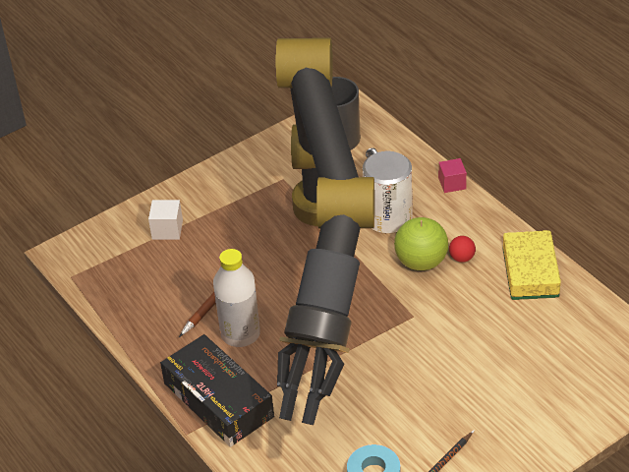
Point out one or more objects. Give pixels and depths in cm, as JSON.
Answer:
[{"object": "block", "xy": [165, 219], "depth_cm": 227.9}]

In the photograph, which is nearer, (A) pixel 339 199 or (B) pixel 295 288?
(A) pixel 339 199

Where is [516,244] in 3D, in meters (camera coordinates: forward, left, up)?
(2.217, -0.299, -0.012)

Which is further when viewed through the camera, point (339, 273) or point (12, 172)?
point (12, 172)

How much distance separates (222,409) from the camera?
200.2 centimetres

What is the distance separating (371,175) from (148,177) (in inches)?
64.92

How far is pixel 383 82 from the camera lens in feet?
13.189

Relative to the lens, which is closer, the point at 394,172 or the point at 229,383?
the point at 229,383

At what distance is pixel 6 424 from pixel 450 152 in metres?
1.313

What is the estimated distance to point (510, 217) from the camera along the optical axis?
2.305 metres

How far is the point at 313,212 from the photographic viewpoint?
2.289m

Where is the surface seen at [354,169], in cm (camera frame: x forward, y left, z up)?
(194.4, -5.2, 8.6)

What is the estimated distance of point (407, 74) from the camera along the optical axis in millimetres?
4039

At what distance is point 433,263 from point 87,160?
1.835 meters

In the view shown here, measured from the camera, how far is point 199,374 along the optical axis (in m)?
2.048

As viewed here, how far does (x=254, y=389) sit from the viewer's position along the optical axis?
6.638 feet

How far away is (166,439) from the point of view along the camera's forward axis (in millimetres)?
3195

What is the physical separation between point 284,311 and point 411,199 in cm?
26.7
